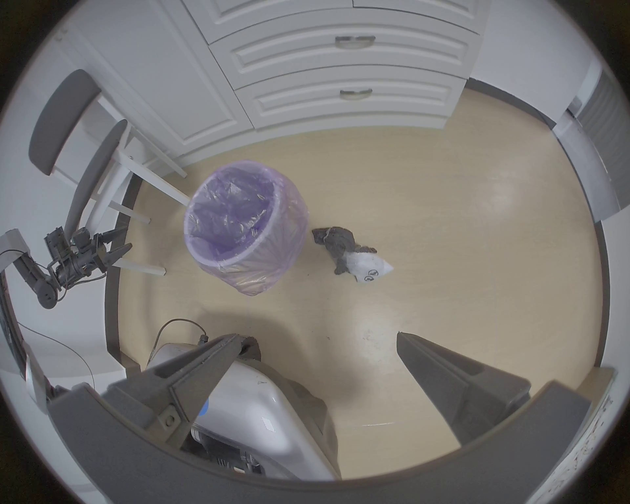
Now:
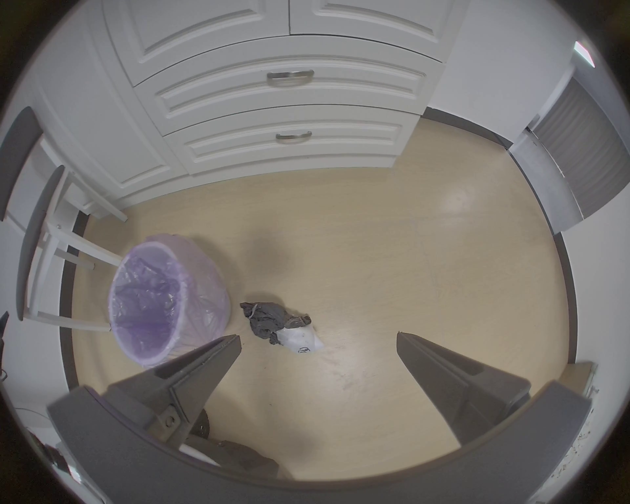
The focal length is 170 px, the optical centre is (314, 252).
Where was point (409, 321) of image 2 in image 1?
[463, 265]
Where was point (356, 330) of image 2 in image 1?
[415, 267]
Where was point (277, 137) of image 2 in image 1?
[341, 93]
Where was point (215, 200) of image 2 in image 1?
[279, 152]
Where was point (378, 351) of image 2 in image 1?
[435, 290]
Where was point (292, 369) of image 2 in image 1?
[353, 301]
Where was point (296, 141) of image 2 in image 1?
[357, 98]
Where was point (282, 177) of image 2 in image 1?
[342, 132]
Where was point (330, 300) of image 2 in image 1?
[392, 236]
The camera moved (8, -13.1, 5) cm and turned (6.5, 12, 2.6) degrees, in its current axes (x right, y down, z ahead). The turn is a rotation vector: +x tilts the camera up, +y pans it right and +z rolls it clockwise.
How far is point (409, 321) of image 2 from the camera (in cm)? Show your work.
Match in image 1: (463, 265)
Lens distortion: too large to triangulate
Depth ≈ 44.9 cm
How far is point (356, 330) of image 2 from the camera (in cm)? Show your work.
Match in image 1: (415, 267)
Lens distortion: too large to triangulate
Depth ≈ 44.0 cm
